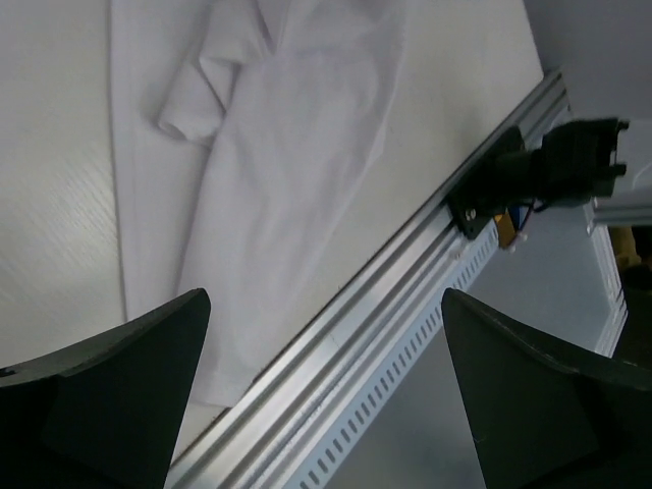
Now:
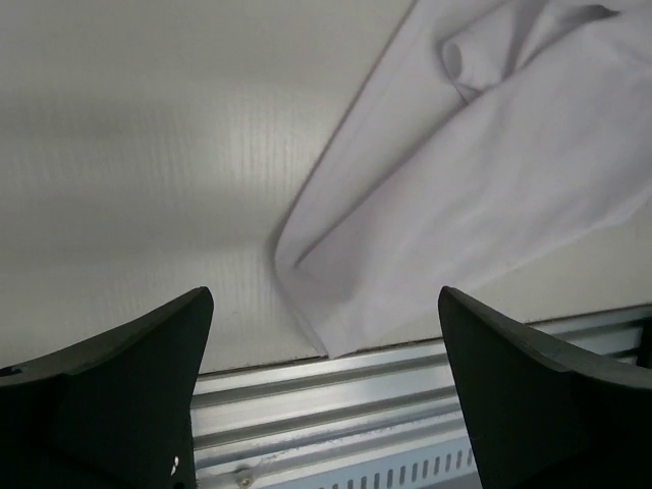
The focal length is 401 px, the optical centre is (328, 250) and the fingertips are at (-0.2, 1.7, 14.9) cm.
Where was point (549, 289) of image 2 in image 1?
[367, 228]
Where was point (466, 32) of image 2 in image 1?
[168, 103]
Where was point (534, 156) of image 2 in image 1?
[286, 154]
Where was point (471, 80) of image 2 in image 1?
[199, 135]
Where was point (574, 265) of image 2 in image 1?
[373, 200]
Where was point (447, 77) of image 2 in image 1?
[180, 140]
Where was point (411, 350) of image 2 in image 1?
[298, 344]
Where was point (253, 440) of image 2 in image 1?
out of view
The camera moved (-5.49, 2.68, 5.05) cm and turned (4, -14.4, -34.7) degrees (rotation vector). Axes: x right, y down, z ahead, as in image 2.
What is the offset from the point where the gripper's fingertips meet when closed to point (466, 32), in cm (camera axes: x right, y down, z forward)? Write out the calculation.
In image 1: (168, 103)
Lens distortion: small
With the camera's turn undone = (168, 103) rotated by (-4, 14.4, 34.7) degrees = (368, 106)
Shift in x = 368 − 466 = -98 px
Pixels from centre = 368 − 328 = 40 px
Depth = (focal length × move right − pixels from centre × move ahead) / shift = (401 × (-5.49) − 40 × 5.05) / (-98) = (-2201.49 − 202) / (-98) = -2403.49 / (-98) = 24.5 cm
Right of the camera ≈ 8.5 cm
Down from the camera ≈ -13.5 cm
Offset = (right, down, depth) − fingertips = (8.5, -13.5, 24.5) − (-0.2, 1.7, 14.9) = (8.7, -15.2, 9.6) cm
Would the fingertips close on that exact spot? no
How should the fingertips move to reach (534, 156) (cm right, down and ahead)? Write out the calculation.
In image 1: (286, 154)
Lens distortion: small
With the camera's turn undone = (286, 154) rotated by (-4, 14.4, 34.7) degrees = (436, 203)
Shift in x = 436 − 534 = -98 px
Pixels from centre = 436 − 328 = 108 px
Depth = (focal length × move right − pixels from centre × move ahead) / shift = (401 × (-5.49) − 108 × 5.05) / (-98) = (-2201.49 − 545.4) / (-98) = -2746.89 / (-98) = 28.0 cm
Right of the camera ≈ 14.5 cm
Down from the camera ≈ -6.7 cm
Offset = (right, down, depth) − fingertips = (14.5, -6.7, 28.0) − (-0.2, 1.7, 14.9) = (14.7, -8.4, 13.1) cm
Would the fingertips close on that exact spot? no
